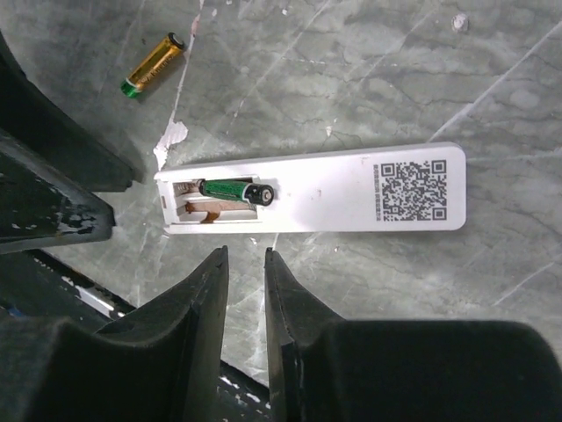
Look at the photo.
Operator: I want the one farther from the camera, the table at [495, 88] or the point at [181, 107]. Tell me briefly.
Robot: It would be the point at [181, 107].
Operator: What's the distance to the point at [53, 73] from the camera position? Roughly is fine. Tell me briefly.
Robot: 0.23 metres from the camera.
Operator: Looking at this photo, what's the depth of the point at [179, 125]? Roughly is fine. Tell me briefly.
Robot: 0.21 metres, roughly.
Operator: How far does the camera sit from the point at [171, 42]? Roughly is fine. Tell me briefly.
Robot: I'd estimate 0.19 metres.
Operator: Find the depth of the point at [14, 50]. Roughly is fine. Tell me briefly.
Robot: 0.23 metres.
